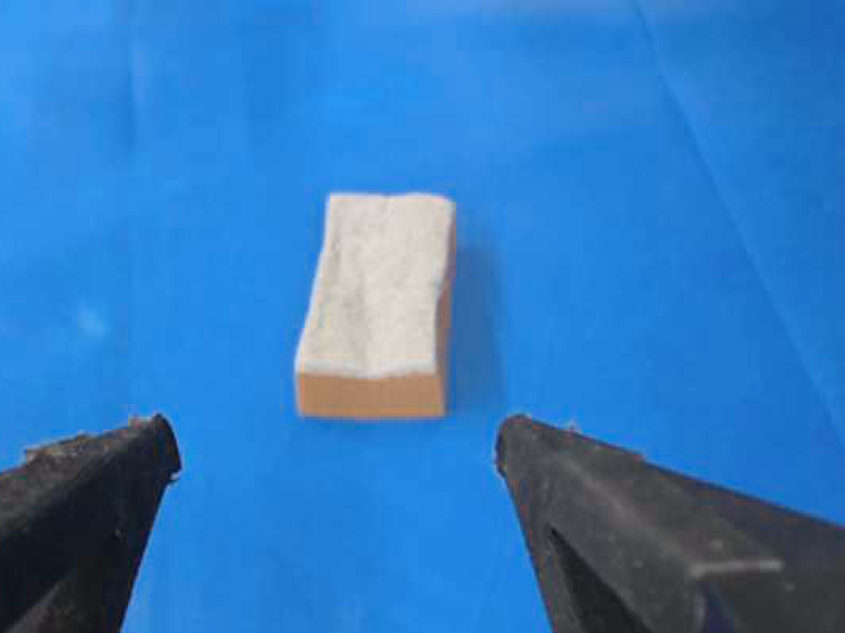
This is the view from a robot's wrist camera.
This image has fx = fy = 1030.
What does the sponge measure across in cm?
Answer:
5.8 centimetres
Range to the sponge in cm?
Answer:
41.3 centimetres
